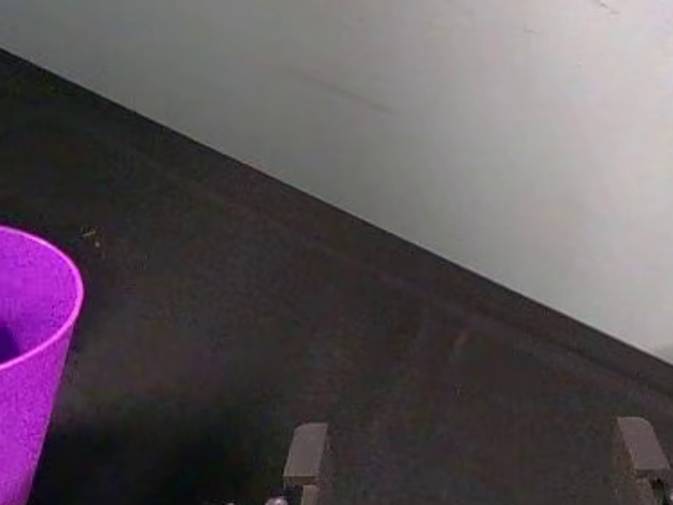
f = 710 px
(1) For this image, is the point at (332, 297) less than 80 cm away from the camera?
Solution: Yes.
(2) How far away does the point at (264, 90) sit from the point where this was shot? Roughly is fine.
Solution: The distance from the camera to the point at (264, 90) comes out to 78 cm.
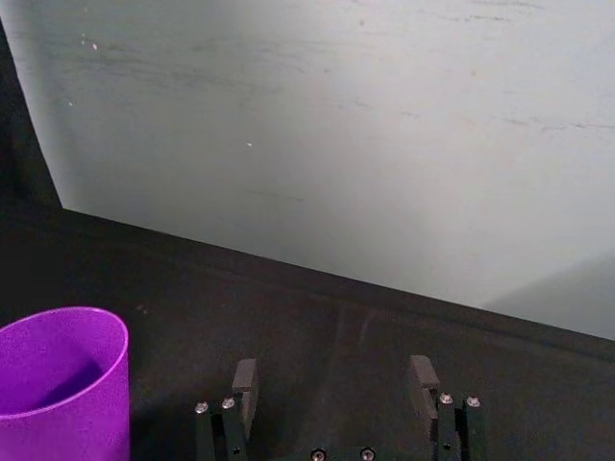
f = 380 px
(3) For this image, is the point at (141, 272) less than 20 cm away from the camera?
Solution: No.
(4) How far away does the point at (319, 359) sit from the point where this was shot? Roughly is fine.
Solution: The distance from the camera to the point at (319, 359) comes out to 29 cm.
